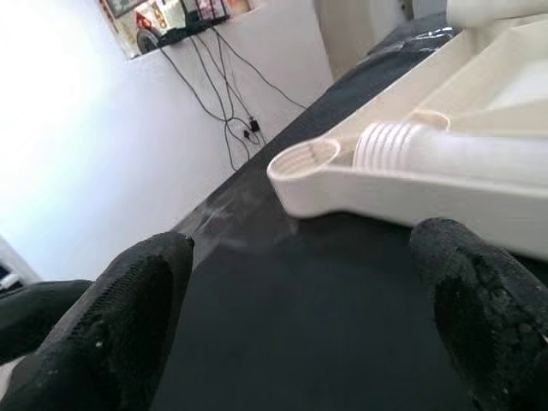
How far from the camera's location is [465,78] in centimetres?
26.3

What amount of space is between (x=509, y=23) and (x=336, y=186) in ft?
0.86

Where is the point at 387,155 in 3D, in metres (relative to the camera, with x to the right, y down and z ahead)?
(0.056, -0.025, 0.171)

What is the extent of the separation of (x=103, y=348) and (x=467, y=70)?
0.30 metres

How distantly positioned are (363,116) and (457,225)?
184 millimetres

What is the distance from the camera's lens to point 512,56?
28.5 centimetres

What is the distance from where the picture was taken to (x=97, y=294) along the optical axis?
0.219 ft

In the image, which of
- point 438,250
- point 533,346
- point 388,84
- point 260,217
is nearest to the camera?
point 533,346

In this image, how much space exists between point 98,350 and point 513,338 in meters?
0.07

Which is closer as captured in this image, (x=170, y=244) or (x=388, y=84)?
(x=170, y=244)

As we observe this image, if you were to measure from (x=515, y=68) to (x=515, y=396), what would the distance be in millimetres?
306

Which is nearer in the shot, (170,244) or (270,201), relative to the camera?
(170,244)

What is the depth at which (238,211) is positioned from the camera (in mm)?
269

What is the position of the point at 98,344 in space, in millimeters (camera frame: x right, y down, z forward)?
(-31, 24, 60)

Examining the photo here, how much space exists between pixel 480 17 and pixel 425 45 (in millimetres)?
151

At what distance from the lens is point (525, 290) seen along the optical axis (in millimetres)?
63

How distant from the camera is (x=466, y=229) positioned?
0.296ft

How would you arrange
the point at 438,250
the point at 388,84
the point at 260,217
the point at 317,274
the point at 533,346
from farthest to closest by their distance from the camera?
the point at 388,84, the point at 260,217, the point at 317,274, the point at 438,250, the point at 533,346

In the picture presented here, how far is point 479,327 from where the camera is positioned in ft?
0.22

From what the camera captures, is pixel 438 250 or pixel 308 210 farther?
pixel 308 210

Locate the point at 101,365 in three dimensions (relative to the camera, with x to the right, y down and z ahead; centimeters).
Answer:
(-3.0, 2.7, 6.0)

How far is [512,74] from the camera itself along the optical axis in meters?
0.28

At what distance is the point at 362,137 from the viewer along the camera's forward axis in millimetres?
191
